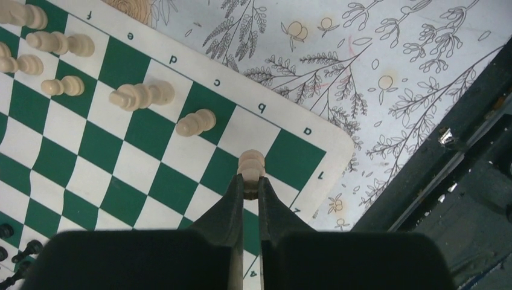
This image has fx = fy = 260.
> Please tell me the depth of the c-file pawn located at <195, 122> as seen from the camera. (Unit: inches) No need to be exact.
7 in
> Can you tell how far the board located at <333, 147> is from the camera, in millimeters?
187 mm
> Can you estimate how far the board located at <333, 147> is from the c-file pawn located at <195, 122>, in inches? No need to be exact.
4 in
